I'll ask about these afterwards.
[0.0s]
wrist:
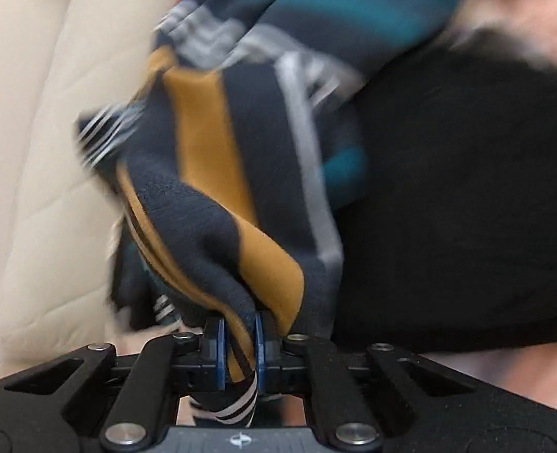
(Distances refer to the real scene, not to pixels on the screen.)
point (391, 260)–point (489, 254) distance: 6 cm
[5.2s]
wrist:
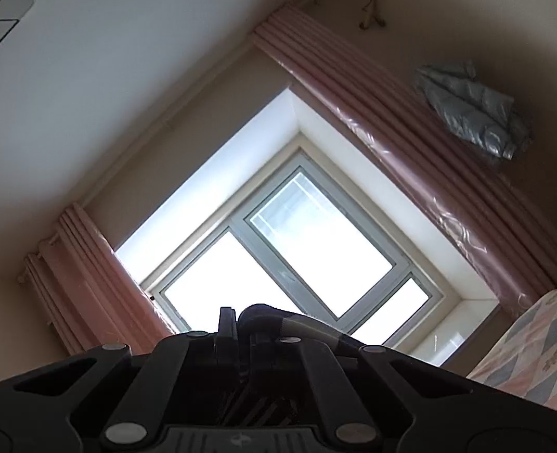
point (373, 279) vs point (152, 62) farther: point (373, 279)
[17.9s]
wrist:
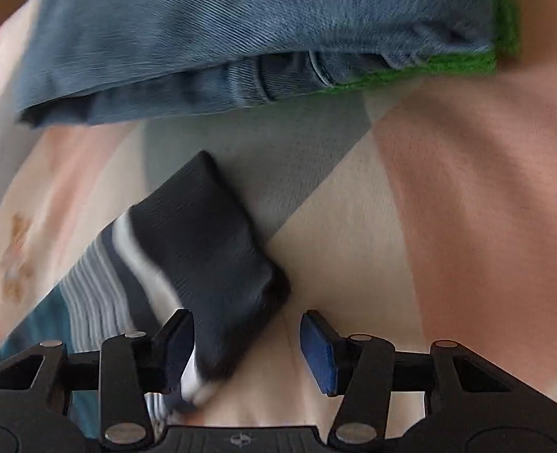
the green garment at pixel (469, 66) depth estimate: 13 cm
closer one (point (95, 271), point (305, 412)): point (305, 412)
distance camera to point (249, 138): 18 cm
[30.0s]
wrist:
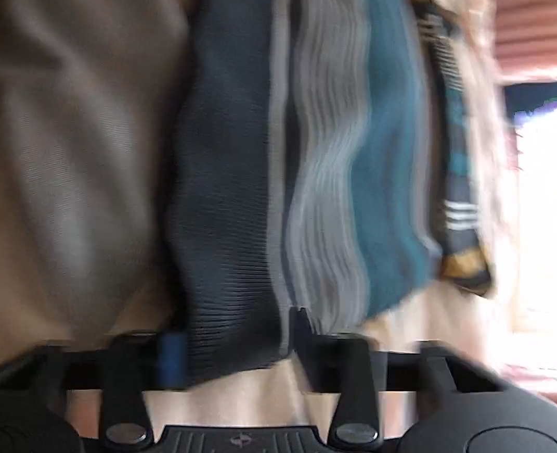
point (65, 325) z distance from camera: 11 cm
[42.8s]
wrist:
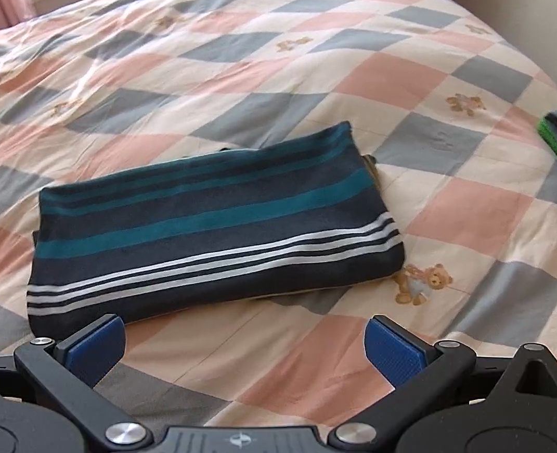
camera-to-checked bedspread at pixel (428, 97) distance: 62 cm
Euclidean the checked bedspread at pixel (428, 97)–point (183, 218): 46 cm
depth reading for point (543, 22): 128 cm
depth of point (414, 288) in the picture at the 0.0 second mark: 19 cm
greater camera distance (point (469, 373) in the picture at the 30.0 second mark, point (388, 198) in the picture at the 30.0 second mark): point (388, 198) in the picture at the 30.0 second mark
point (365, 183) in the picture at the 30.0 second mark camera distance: 25 cm
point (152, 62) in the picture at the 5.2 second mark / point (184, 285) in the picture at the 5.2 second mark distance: 176 cm
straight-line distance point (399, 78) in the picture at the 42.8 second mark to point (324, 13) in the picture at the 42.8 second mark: 34 cm
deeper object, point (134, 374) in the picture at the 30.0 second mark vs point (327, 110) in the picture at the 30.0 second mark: point (327, 110) in the picture at the 30.0 second mark
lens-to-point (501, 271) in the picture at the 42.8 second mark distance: 44 cm
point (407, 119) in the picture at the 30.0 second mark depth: 32 cm
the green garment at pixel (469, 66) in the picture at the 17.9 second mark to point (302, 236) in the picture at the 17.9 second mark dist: 10 cm
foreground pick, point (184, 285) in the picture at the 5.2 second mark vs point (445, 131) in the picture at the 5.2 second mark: point (445, 131) in the picture at the 5.2 second mark
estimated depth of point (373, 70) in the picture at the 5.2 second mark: 213 cm
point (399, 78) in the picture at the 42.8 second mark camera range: 63 cm
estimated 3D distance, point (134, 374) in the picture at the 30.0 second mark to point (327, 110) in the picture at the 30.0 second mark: 17 cm
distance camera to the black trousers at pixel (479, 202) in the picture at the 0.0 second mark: 19 cm
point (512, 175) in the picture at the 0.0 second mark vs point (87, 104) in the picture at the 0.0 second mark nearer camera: point (512, 175) in the picture at the 0.0 second mark
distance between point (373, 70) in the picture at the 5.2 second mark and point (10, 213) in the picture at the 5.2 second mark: 231 cm
